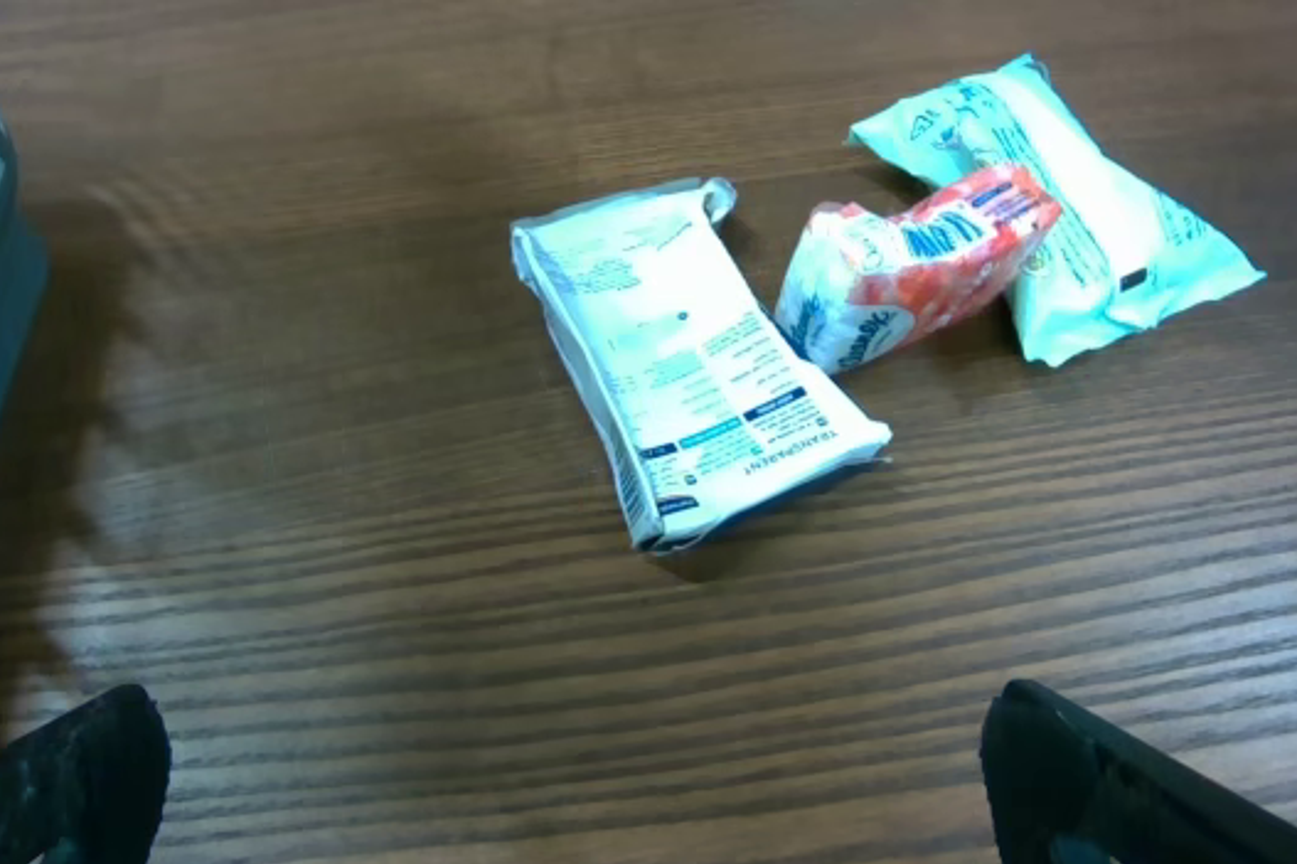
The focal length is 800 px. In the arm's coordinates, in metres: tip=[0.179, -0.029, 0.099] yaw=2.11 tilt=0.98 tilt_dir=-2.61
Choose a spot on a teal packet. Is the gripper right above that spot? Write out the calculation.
Teal packet: at (1133, 259)
Going straight down, the gripper lands at: (569, 818)
Offset right in the image ≈ 0.172 m
Offset up in the image ≈ 0.155 m
Image right, in the arm's axes = (cos(yaw), sin(yaw)) = (cos(2.11), sin(2.11)) = (-0.513, 0.858)
Image up, in the arm's axes = (-sin(yaw), cos(yaw)) = (-0.858, -0.513)
Move = offset right × image right + offset up × image up = 0.172 × (-0.513, 0.858) + 0.155 × (-0.858, -0.513) = (-0.221, 0.068) m
Goal = tip + move = (0.179, -0.029) + (-0.221, 0.068) = (-0.042, 0.039) m
Length of the move = √((-0.221)² + 0.068²) = 0.231 m
Lined up (within 0.02 m)? 0.231 ≥ 0.02, so no
